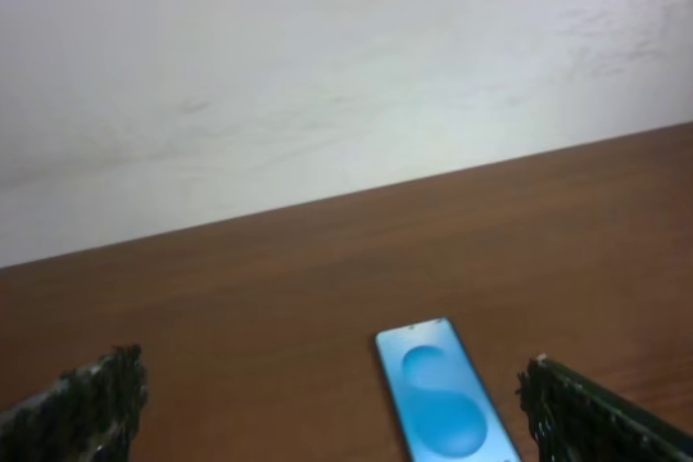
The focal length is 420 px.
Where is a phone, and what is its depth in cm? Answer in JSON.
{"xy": [449, 419], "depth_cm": 32.6}
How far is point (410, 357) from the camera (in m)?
0.376
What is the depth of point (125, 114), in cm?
51.4
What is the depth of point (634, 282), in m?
0.426
